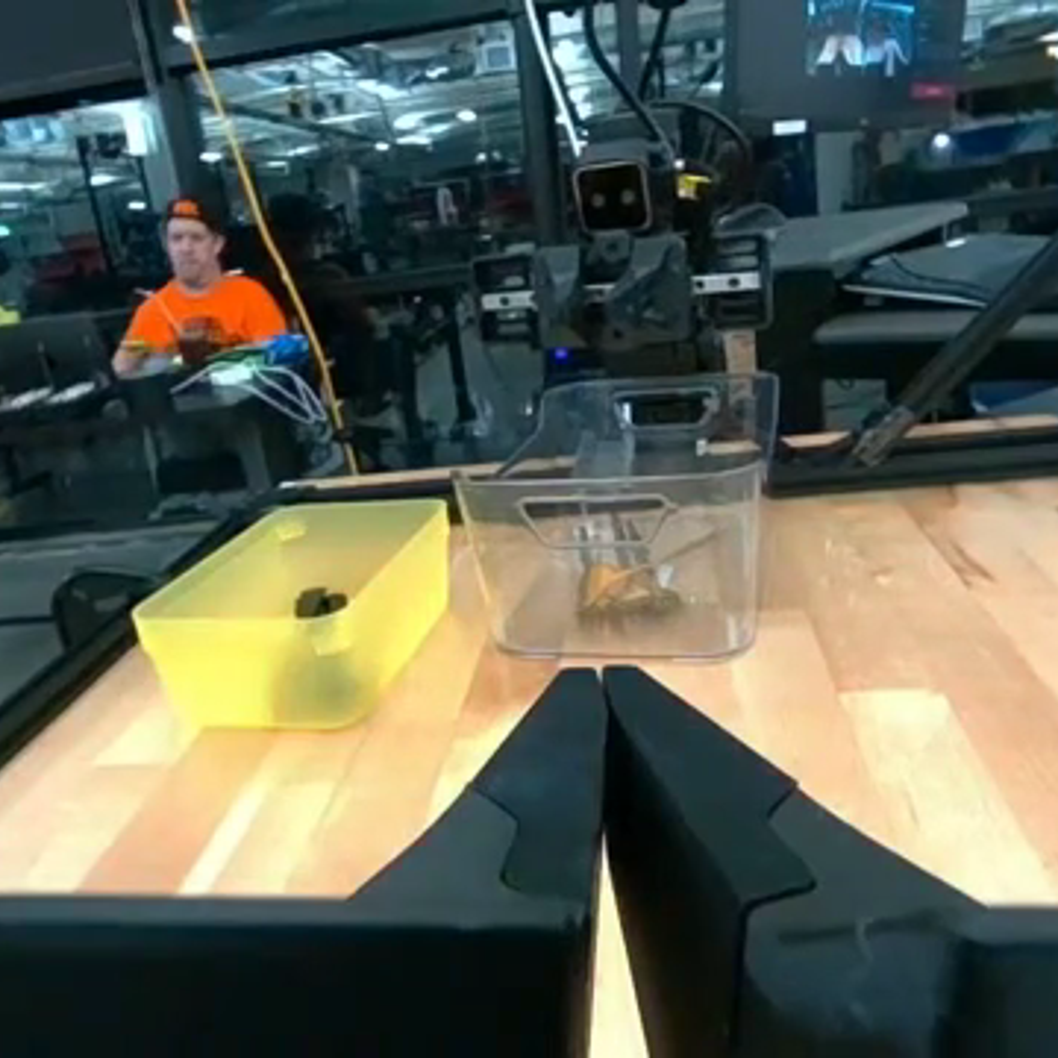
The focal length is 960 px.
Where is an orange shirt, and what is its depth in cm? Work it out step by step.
Location: (192, 324)
Endpoints: (131, 325), (277, 310)
Size in the image = √((277 - 131)² + (325 - 310)²) = 147 px
Real size ≈ 41.4 cm
Distance = focal length · real size / size in the image = 960 · 41.4 / 147 = 270.4 cm
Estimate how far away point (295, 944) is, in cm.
3.5
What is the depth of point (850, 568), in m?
0.596
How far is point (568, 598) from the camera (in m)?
0.518
